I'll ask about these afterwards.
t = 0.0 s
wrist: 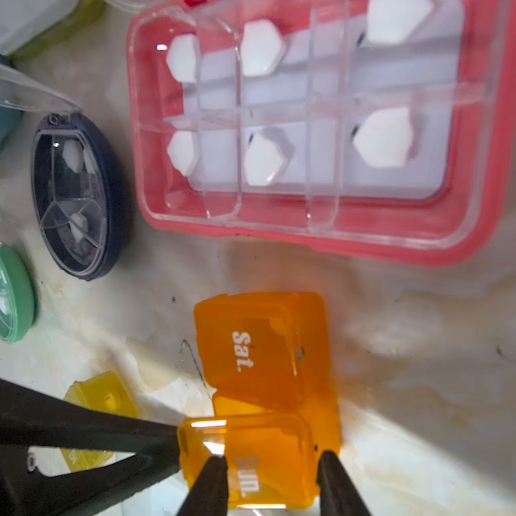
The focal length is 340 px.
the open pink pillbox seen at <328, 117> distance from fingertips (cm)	9.5
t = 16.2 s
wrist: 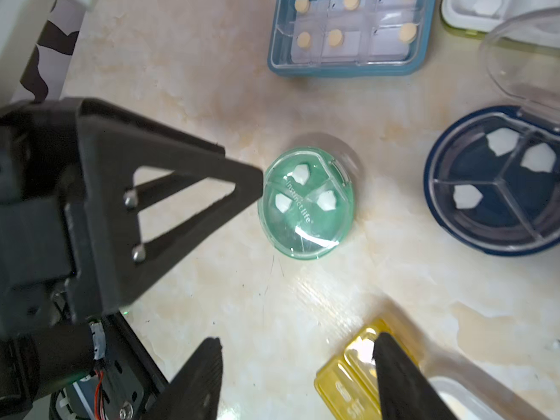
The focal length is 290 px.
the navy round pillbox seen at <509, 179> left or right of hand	right
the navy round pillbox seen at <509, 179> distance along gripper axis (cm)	8.1
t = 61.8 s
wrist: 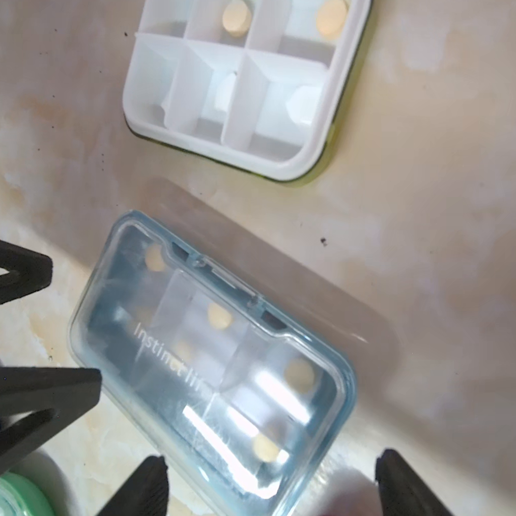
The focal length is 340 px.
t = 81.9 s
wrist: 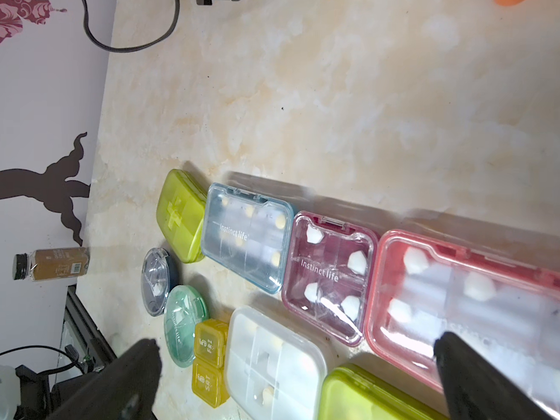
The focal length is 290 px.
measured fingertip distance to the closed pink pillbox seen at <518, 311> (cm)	10.6
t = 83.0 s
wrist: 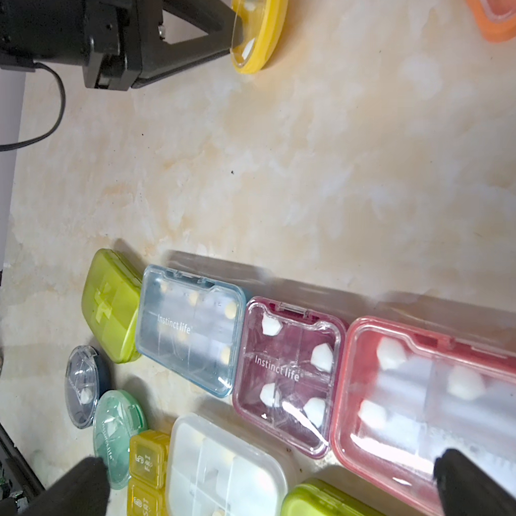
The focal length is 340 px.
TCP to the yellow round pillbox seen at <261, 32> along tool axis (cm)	20.6
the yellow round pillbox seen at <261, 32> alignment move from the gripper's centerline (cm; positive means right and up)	-1.0, +12.5
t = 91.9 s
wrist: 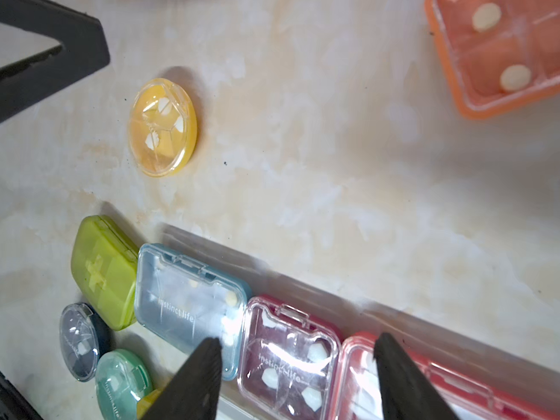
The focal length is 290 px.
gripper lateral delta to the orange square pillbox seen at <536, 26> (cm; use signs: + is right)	+10.8
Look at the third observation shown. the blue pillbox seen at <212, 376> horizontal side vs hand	left
